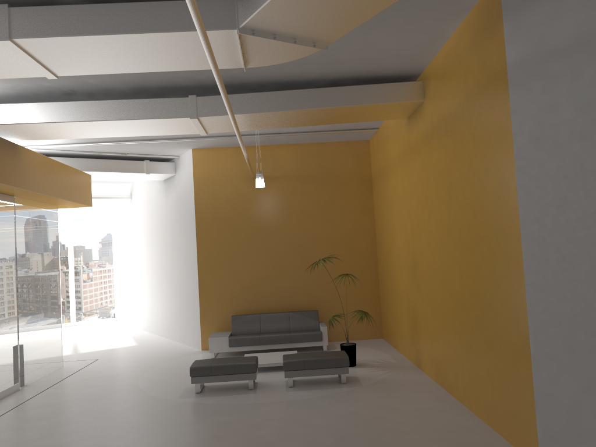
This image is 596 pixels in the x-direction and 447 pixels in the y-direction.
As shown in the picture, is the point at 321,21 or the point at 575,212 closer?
the point at 575,212

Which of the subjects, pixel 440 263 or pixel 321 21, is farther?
pixel 440 263

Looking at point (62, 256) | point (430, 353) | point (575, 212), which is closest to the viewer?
point (575, 212)

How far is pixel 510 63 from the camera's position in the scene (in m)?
4.73

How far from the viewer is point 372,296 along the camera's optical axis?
38.0 ft

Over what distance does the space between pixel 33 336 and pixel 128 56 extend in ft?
20.7

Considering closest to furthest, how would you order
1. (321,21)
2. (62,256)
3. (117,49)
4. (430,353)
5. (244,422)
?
1. (321,21)
2. (117,49)
3. (244,422)
4. (430,353)
5. (62,256)

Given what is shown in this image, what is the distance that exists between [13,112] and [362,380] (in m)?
6.40

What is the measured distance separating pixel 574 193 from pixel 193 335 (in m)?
9.30

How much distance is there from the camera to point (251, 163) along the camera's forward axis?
11.7 metres

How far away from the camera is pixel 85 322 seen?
17625mm

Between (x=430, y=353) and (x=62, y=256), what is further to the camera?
(x=62, y=256)

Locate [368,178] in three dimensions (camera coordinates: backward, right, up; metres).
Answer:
(-11.74, 1.61, 1.01)

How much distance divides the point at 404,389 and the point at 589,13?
17.1ft

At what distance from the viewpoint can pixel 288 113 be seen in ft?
24.6

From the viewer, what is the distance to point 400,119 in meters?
8.83

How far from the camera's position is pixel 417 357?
8.64 meters

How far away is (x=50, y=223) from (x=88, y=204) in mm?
990

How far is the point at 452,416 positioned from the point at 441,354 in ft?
4.23

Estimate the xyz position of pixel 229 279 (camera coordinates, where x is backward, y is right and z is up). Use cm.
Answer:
(-1149, -154, -125)

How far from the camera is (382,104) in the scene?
7409 mm

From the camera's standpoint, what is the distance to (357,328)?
37.8ft

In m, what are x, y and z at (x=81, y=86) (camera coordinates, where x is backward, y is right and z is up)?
(-7.16, -3.00, 1.90)
